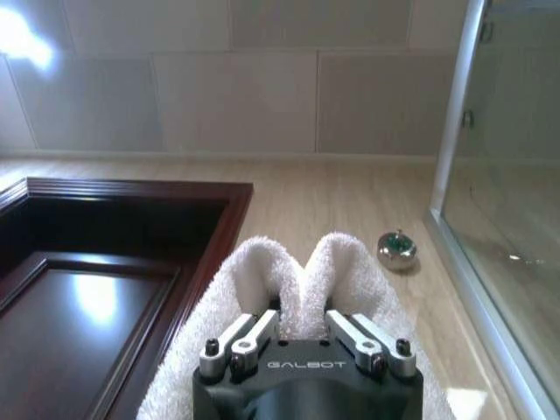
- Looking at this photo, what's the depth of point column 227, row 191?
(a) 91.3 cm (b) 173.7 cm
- (a) 91.3 cm
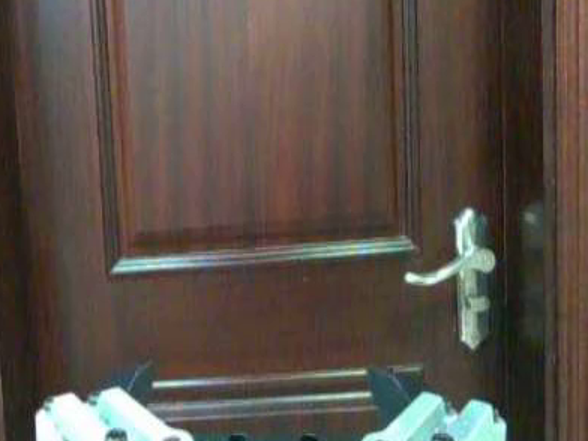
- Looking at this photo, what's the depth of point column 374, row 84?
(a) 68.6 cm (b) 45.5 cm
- (a) 68.6 cm
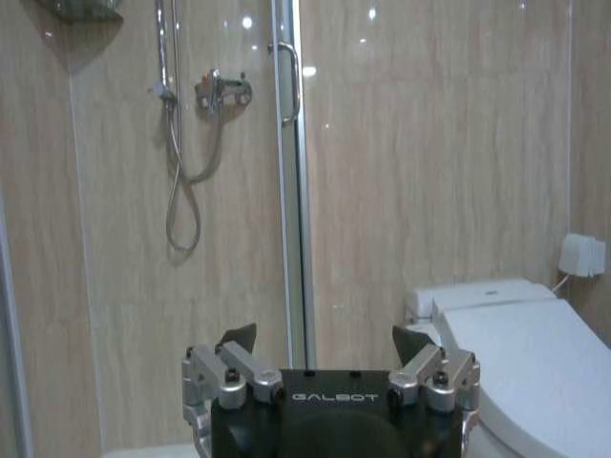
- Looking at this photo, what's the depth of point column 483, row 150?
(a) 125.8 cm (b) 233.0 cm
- (a) 125.8 cm
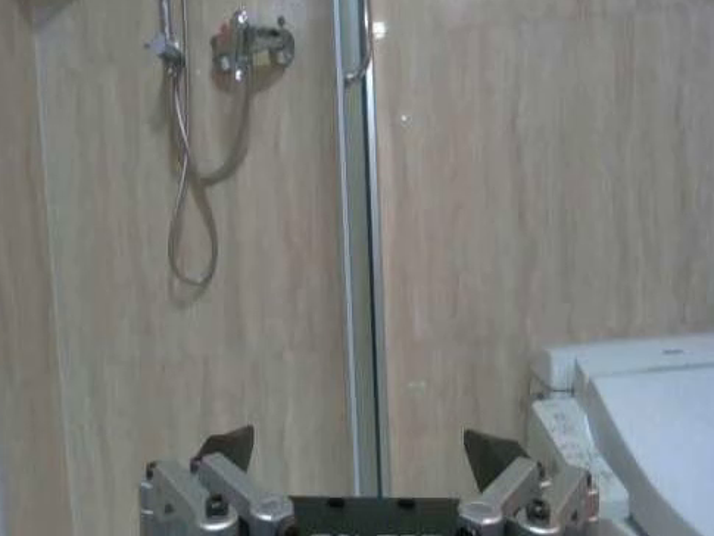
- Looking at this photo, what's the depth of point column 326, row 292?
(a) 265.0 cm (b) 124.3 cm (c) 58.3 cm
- (b) 124.3 cm
